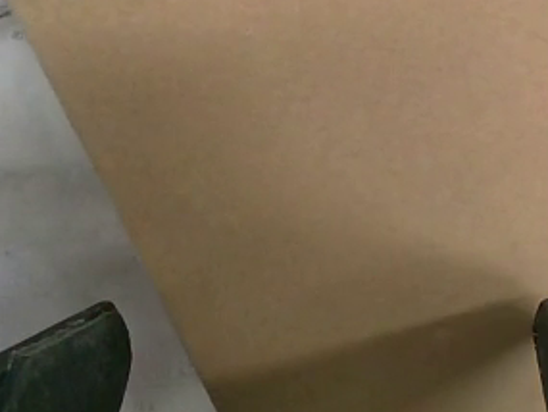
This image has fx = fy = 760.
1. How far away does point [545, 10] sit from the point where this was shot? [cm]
13.4 centimeters
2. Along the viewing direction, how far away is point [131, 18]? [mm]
129 millimeters
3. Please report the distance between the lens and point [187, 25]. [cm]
12.9 centimeters
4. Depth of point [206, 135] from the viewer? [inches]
5.2 inches
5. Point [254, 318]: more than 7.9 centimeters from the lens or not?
yes
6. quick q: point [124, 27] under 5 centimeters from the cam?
no
